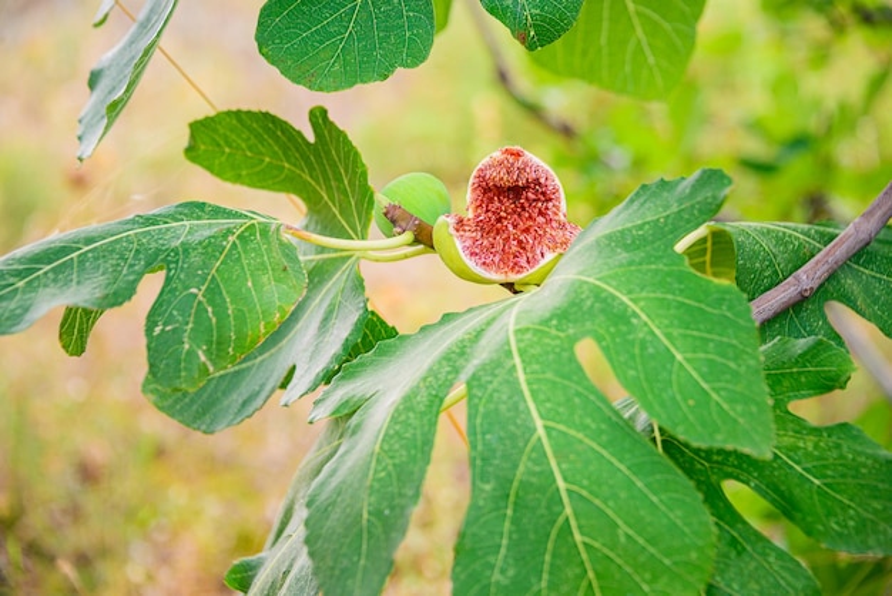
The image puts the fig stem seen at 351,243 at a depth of 500 mm.
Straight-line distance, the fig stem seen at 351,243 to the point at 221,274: 54 mm.
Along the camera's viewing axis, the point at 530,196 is 535 mm out.
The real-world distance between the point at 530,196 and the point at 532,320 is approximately 129 mm.
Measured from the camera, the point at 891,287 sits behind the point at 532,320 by 87 mm.
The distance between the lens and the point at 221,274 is 467 mm.
